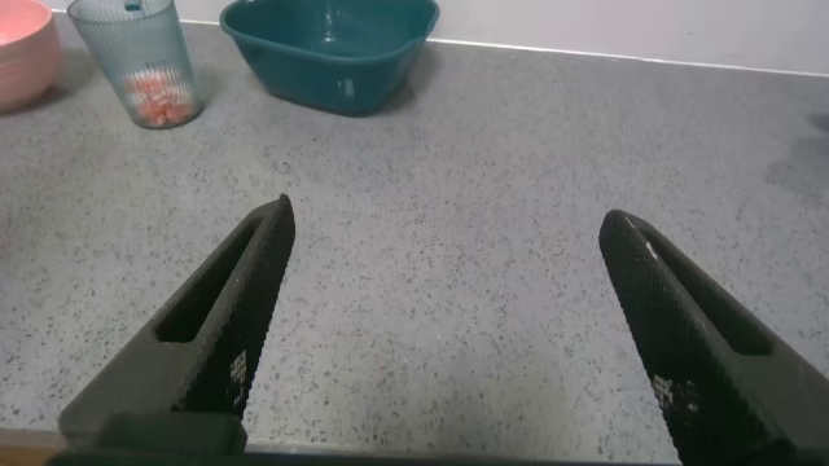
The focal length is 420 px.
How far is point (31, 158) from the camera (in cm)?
38.9
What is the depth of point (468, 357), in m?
0.28
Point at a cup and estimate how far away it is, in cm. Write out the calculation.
Pixel: (137, 58)
Endpoints: (101, 70), (185, 45)
Apparent size = sqrt((185 - 101)^2 + (70 - 45)^2) = 88 px
Actual size: about 7.6 cm
Distance = focal length * actual size / apparent size = 420 * 7.6 / 88 = 36.3 cm
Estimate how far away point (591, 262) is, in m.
0.35
